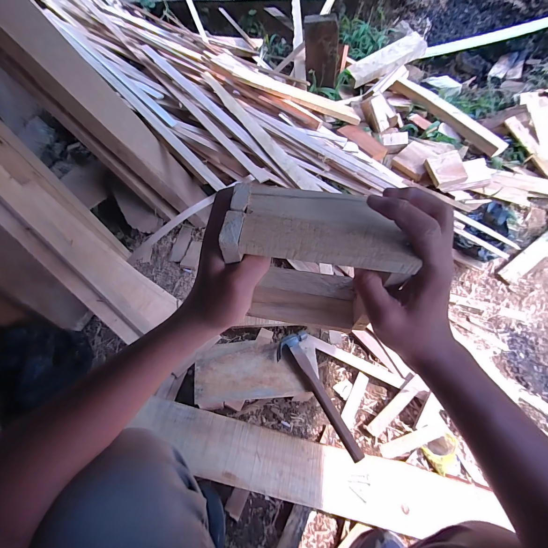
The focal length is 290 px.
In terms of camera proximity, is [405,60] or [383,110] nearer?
[383,110]

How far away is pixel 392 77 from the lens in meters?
1.183

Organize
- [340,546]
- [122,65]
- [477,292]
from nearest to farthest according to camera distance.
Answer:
1. [340,546]
2. [477,292]
3. [122,65]

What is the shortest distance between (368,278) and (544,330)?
3.054ft

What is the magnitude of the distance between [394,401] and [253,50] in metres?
1.548

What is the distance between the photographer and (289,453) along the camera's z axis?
2.097 ft

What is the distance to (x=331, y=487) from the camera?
23.79 inches

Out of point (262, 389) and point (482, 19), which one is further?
point (482, 19)

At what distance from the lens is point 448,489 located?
59.4cm

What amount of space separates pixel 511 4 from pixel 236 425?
197.5cm

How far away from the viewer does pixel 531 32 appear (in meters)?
1.147

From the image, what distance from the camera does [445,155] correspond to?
40.41 inches

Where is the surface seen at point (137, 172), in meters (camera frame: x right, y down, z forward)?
(-0.419, -0.313, 0.891)

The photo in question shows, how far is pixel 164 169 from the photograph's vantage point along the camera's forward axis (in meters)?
0.914

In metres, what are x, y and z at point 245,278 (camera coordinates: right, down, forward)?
(-0.023, 0.004, 0.239)

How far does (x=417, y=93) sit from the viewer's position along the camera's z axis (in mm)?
1162

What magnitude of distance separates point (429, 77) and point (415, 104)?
21.2 cm

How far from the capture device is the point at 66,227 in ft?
1.996

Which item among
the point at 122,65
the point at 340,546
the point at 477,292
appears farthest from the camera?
the point at 122,65

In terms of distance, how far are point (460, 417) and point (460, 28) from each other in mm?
1753

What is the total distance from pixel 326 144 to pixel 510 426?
91.8 centimetres

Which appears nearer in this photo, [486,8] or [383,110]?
[383,110]

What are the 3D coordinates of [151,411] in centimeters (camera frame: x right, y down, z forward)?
(-28.5, 31.9, 67.4)
